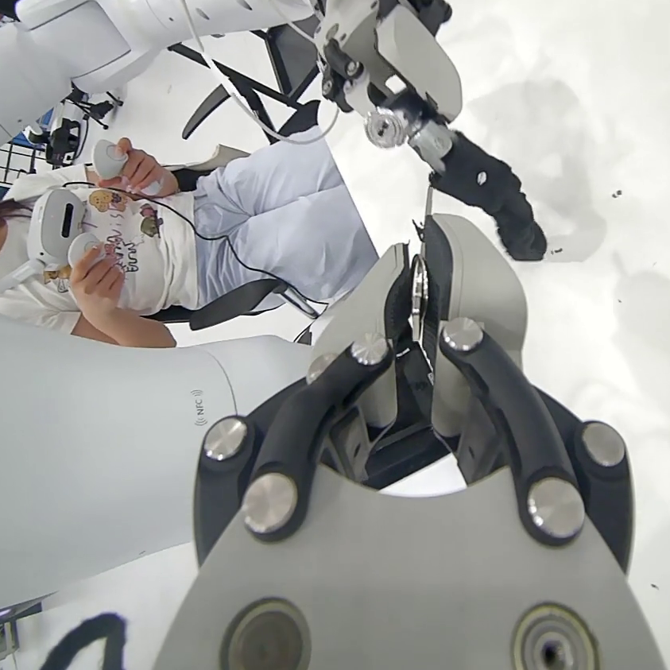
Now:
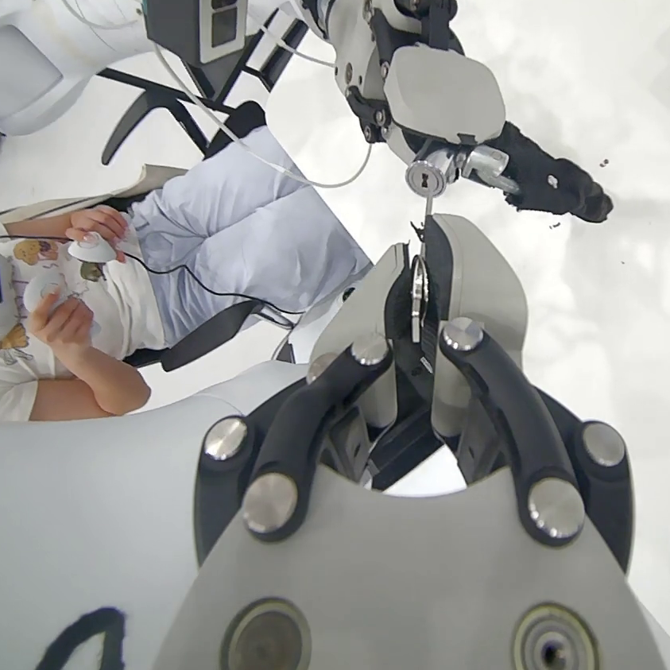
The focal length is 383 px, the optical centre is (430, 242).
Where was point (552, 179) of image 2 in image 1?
[483, 176]
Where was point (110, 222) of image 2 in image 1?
[167, 185]
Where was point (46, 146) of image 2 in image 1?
[152, 121]
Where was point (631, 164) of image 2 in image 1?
[645, 198]
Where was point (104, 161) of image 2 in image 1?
[184, 136]
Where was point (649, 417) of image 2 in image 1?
hidden
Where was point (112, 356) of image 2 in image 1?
[144, 311]
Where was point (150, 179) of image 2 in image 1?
[220, 158]
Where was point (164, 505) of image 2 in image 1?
[125, 430]
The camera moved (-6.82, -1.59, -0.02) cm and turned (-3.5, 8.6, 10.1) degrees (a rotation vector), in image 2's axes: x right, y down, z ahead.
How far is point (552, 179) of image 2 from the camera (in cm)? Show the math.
In image 1: (483, 176)
Lens distortion: small
With the camera's turn undone = (483, 176) rotated by (3.5, -8.6, -10.1) degrees = (411, 149)
Disparity in x = 411 - 552 = -141 px
Pixels from centre = 411 - 430 = -19 px
Depth = (focal length * move right - pixels from centre * move ahead) / disparity = (383 * (-6.82) - (-19) * (-0.02)) / (-141) = (-2612.06 - 0.38) / (-141) = -2612.44 / (-141) = 18.5 cm
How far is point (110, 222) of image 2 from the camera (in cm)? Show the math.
In image 1: (167, 185)
Lens distortion: too large to triangulate
Estimated depth ~ 72.4 cm
